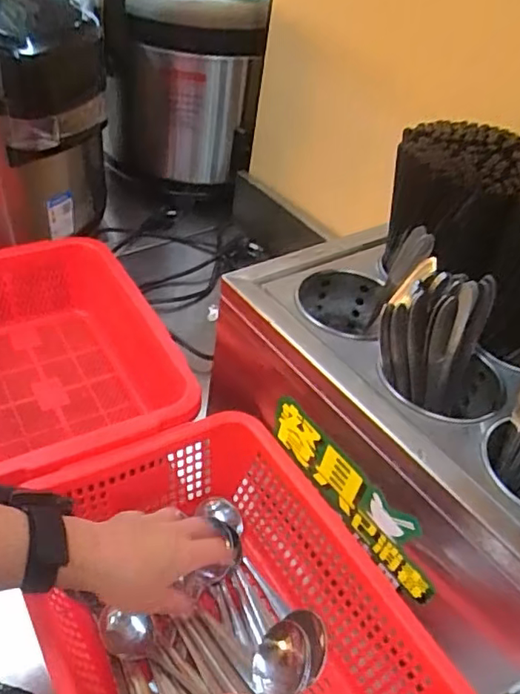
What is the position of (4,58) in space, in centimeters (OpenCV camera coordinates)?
(-27.3, -30.1, 62.1)

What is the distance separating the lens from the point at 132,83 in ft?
3.047

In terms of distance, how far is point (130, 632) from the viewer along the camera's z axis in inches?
17.45

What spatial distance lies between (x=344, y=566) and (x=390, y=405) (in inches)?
5.84

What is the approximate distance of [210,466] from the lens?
0.579 m

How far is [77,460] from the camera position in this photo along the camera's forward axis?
1.630 feet

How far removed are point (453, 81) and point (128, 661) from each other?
0.791 metres

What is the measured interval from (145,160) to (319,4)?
0.366 metres

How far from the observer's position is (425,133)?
54.0cm

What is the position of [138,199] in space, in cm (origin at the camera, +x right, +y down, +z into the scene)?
(-22.8, -26.5, 107.9)

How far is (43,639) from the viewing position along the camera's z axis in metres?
0.360

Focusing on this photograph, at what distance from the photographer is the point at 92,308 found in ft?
2.460

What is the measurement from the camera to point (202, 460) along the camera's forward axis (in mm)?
574

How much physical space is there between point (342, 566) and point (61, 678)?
251 millimetres

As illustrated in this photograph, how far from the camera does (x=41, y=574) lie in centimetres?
36.7

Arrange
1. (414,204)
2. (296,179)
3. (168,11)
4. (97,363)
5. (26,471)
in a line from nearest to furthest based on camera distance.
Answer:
1. (26,471)
2. (414,204)
3. (97,363)
4. (168,11)
5. (296,179)

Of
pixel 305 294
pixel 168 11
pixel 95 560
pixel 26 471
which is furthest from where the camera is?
pixel 168 11

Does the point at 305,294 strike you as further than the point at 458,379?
Yes

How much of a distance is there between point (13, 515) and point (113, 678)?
0.189m

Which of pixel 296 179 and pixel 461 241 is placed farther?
pixel 296 179

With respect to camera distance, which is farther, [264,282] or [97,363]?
[97,363]

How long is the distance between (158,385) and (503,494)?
372 millimetres

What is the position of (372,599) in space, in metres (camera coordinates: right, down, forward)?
(0.093, 0.212, 0.468)
